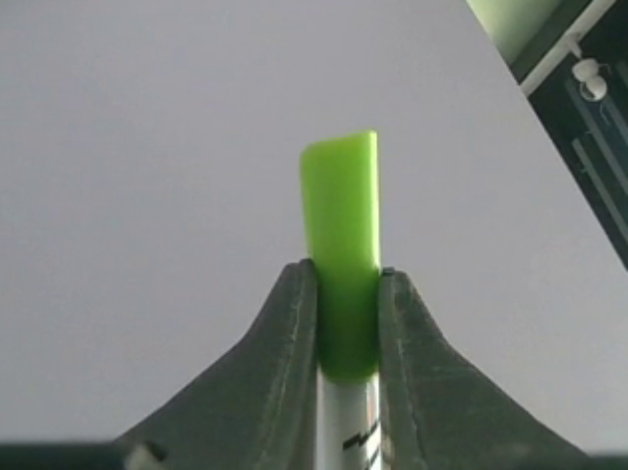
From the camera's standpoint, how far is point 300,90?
3.101ft

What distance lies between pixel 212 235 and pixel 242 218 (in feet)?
0.12

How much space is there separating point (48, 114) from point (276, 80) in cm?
24.2

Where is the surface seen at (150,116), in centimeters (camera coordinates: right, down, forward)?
(-17.2, -12.7, 91.9)

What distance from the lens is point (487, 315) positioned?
898 millimetres

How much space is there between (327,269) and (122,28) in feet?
2.82

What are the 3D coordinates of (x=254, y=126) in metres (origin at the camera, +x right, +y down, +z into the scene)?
(-0.063, -0.118, 0.929)

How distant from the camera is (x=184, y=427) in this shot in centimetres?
8.3

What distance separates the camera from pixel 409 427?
84 mm

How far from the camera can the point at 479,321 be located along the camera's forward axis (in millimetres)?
896

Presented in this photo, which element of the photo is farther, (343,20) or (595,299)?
(343,20)

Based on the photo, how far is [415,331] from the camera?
0.11 meters

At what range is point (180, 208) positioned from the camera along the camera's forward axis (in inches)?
35.30

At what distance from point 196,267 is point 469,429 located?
32.00 inches

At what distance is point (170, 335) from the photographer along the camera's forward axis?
2.830ft

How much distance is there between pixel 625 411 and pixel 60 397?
565 millimetres

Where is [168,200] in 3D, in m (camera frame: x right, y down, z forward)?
(-0.149, -0.037, 0.898)

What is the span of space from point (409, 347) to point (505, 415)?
2.3 cm

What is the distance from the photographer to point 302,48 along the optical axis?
959 mm
